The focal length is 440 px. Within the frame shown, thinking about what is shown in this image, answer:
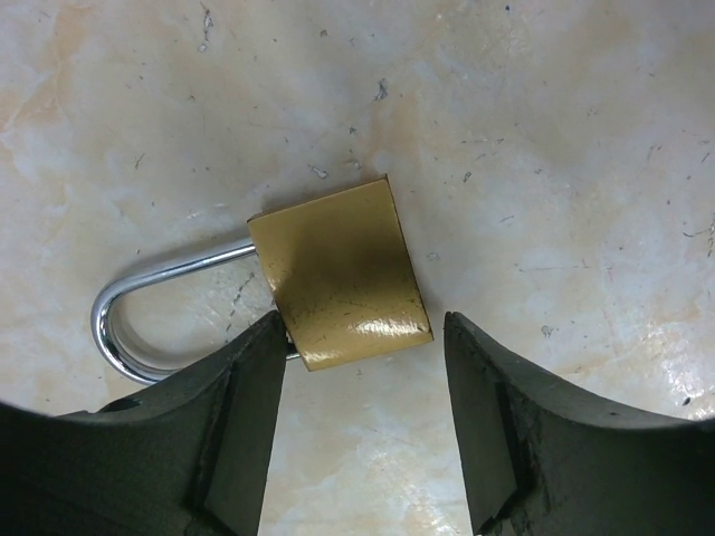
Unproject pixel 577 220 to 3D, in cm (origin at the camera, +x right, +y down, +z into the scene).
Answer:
(7.1, -1.6, 14.3)

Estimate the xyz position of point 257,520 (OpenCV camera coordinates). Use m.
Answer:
(-0.027, 0.066, 0.112)

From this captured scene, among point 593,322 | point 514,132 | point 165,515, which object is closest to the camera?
point 165,515

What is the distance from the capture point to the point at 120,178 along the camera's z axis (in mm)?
140

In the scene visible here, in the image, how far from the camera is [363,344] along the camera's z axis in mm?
141

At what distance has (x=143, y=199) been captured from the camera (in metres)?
0.143

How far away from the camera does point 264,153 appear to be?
0.450ft

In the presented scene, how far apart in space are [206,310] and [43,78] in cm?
8.7

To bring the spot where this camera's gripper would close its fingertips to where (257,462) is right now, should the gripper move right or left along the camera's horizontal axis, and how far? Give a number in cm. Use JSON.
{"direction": "left", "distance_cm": 2.8}

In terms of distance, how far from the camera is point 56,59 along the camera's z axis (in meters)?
0.128

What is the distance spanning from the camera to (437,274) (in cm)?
15.0

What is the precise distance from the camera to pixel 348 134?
0.442ft

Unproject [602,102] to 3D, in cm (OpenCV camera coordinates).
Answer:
(7.2, -5.0, 13.0)

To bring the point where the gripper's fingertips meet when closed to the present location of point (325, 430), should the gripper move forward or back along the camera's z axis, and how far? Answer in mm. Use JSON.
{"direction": "forward", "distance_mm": 25}

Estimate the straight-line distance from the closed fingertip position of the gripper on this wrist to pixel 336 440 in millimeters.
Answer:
58

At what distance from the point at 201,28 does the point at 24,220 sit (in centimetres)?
8.9

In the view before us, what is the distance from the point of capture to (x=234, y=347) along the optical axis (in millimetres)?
110

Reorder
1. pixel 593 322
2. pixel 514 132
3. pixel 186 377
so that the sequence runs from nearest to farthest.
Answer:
pixel 186 377
pixel 514 132
pixel 593 322

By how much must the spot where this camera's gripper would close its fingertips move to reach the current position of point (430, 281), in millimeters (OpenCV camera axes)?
(22, -15, 2)

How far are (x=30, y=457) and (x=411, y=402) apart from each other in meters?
0.141

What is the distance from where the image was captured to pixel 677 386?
165mm

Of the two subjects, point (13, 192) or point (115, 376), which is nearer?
point (13, 192)

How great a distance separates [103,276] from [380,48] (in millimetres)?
120

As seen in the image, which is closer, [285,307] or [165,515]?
[165,515]

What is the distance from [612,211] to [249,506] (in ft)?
0.454

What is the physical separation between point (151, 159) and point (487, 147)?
106 mm
